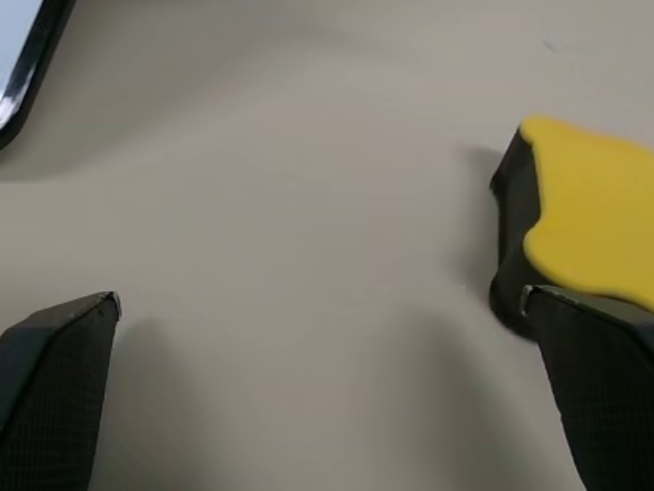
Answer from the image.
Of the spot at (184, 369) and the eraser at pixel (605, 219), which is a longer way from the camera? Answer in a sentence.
Of the spot at (184, 369) and the eraser at pixel (605, 219), the camera is farther from the eraser at pixel (605, 219).
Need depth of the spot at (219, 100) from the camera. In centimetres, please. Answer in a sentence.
In camera coordinates, the spot at (219, 100) has a depth of 17.6 centimeters.
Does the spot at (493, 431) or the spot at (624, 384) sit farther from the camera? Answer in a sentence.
Of the spot at (493, 431) and the spot at (624, 384), the more remote from the camera is the spot at (493, 431).
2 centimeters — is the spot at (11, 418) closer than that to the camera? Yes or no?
no
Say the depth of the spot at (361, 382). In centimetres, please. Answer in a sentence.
The spot at (361, 382) lies at roughly 12.6 centimeters from the camera.
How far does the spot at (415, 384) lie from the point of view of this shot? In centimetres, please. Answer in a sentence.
The estimated depth of the spot at (415, 384) from the camera is 12.8 centimeters.
